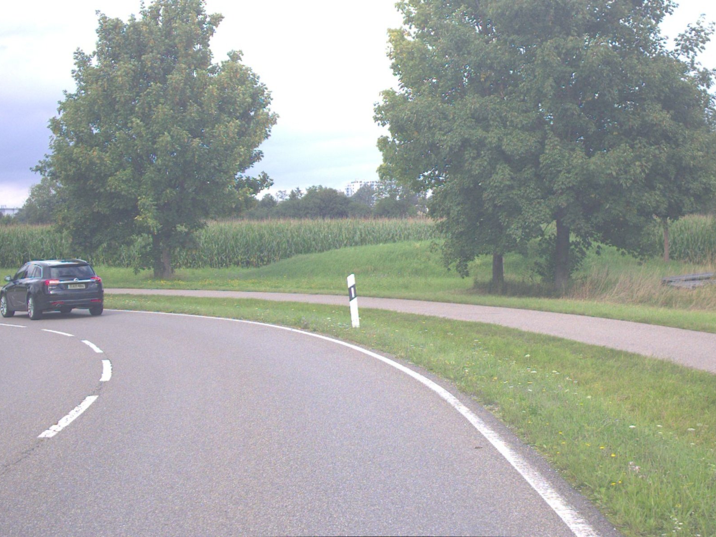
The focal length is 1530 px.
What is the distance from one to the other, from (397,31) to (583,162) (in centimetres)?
866

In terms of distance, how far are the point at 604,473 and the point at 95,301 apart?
1158 inches

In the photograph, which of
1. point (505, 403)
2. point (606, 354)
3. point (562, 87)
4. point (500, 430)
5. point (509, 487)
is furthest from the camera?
point (562, 87)

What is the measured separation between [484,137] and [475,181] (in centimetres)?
126

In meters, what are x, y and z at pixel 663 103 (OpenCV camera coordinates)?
(7.86, -4.22, 39.29)

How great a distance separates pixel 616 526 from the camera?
813 centimetres

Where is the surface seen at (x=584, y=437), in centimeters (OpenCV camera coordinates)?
(170, 126, 1145)

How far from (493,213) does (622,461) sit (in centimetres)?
3129

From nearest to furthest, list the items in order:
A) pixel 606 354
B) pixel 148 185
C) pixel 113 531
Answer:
1. pixel 113 531
2. pixel 606 354
3. pixel 148 185

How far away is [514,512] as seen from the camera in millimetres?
8568

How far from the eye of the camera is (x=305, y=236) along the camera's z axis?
75527 mm

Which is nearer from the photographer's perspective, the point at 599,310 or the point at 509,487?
the point at 509,487

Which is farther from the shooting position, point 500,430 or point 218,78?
point 218,78

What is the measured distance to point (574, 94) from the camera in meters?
44.2

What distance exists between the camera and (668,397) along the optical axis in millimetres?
17153

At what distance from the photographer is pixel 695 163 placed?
39.5 metres

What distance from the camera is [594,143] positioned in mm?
38816

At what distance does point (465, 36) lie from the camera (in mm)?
40237

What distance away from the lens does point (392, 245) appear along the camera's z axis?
61731mm

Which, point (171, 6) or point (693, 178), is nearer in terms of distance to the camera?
point (693, 178)

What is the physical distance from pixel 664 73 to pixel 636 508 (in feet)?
105

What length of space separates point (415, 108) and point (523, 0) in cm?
407

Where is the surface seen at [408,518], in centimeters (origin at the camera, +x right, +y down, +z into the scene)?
(28, 139, 854)
